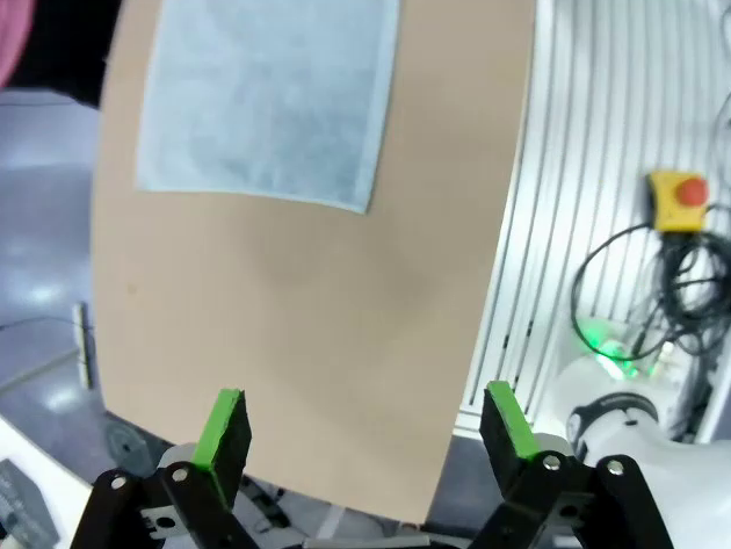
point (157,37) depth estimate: 491 millimetres.
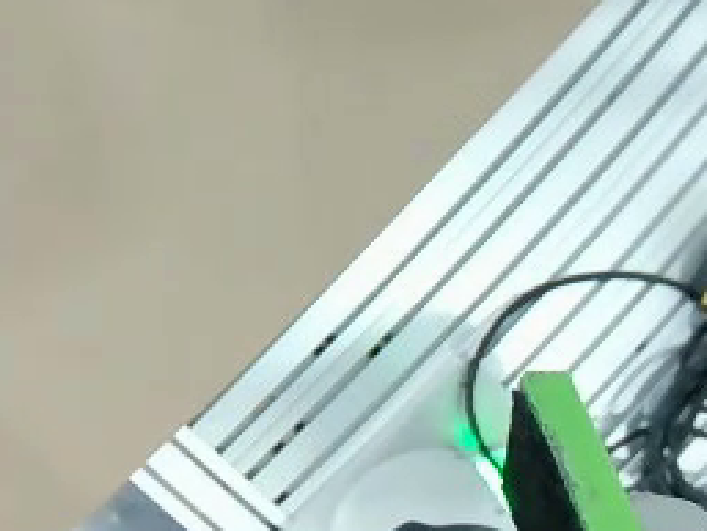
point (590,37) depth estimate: 698 millimetres.
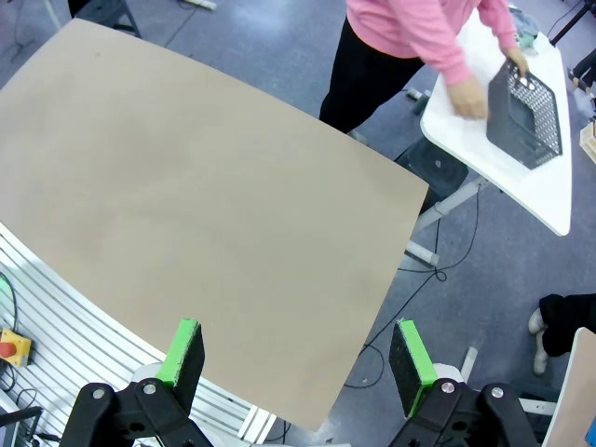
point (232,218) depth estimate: 657 millimetres.
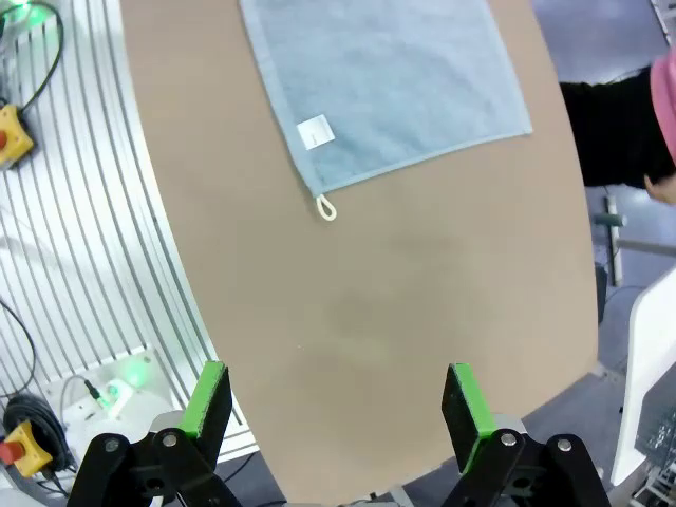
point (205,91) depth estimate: 381 millimetres.
